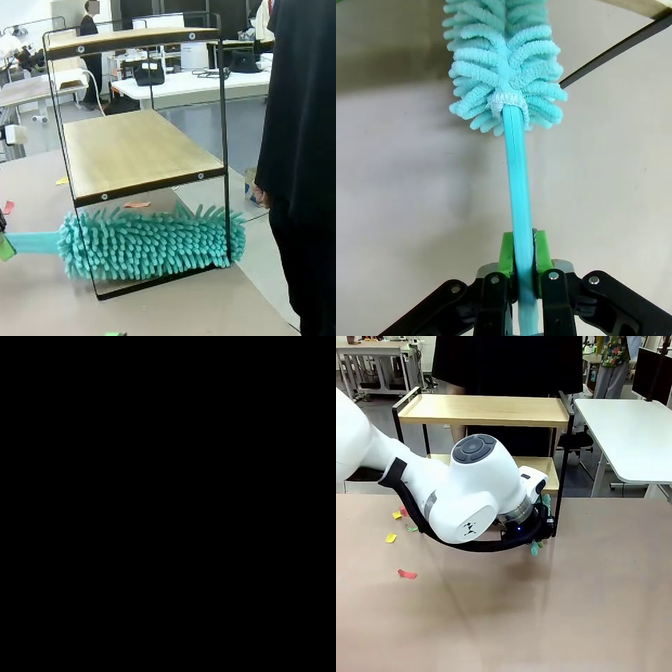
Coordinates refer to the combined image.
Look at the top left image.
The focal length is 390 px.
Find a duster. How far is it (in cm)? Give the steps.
Position in the image: (152, 244)
Endpoints: (124, 211), (129, 279)
Span in pixels = √((129 - 124)² + (279 - 211)²) = 68 px
True span ≈ 10.1 cm
Distance = focal length · true span / span in pixels = 390 · 10.1 / 68 = 57.9 cm
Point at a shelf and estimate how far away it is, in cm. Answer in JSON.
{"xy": [136, 150], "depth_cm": 60.3}
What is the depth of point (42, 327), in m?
0.49
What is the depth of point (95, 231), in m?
0.53
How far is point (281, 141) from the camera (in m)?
0.74
